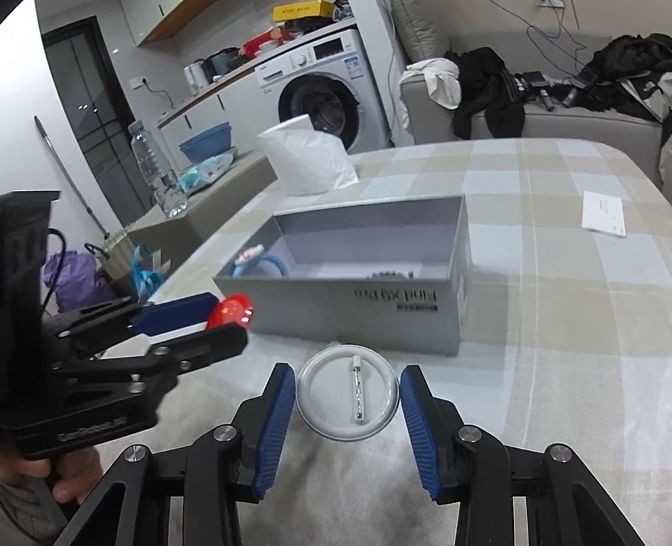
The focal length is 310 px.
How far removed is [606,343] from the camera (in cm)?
13.9

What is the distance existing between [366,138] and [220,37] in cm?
159.6

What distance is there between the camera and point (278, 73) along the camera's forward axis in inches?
52.96

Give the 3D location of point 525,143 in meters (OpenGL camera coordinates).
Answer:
(0.309, 0.220, -0.420)

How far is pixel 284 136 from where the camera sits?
47.0 cm

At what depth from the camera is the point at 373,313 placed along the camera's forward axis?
183mm

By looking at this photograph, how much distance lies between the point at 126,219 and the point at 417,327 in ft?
7.84

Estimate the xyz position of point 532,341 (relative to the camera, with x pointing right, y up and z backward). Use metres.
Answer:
(0.123, -0.042, -0.166)

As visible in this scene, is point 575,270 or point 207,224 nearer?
point 575,270

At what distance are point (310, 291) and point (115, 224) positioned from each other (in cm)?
157.8

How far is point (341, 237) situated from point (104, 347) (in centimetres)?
21.0

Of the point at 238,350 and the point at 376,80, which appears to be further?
the point at 376,80

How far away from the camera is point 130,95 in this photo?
1.70 metres

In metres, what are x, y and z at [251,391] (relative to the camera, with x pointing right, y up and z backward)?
(-0.063, -0.086, -0.213)

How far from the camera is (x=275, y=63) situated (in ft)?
4.33

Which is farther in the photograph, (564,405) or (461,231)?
(461,231)

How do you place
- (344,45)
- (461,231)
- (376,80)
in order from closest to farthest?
1. (461,231)
2. (344,45)
3. (376,80)

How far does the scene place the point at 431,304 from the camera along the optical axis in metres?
0.16

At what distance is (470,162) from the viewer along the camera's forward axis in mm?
413

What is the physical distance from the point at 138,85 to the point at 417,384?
2.70 meters

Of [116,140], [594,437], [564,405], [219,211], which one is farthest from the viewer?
[116,140]

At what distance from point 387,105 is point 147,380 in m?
1.50

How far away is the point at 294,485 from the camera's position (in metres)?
0.15
